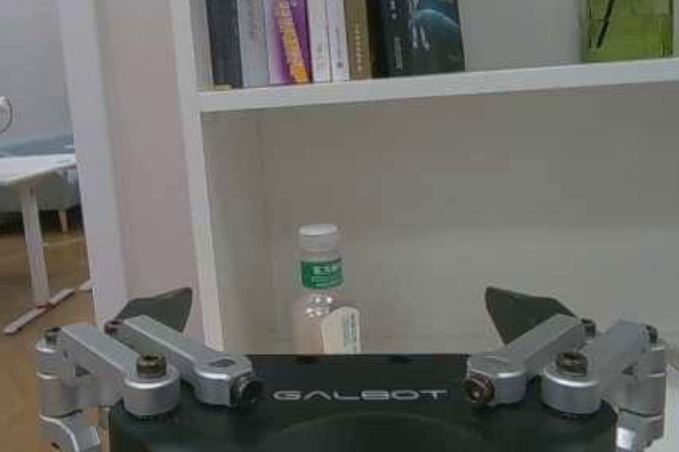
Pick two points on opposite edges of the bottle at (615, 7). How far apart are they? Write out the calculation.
Actual span ≈ 9.4 cm
Edge pixels: (582, 7), (673, 7)
Apparent span = 673 − 582 = 91 px
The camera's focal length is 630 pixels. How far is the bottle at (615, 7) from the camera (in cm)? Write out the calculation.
Depth = focal length × actual span / apparent span = 630 × 9.4 / 91 = 65.1 cm
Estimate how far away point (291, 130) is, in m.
0.81
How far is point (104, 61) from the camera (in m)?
0.84
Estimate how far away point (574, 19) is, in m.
0.74
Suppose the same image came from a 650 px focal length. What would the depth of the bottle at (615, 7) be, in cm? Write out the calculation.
Depth = focal length × actual span / apparent span = 650 × 9.4 / 91 = 67.1 cm
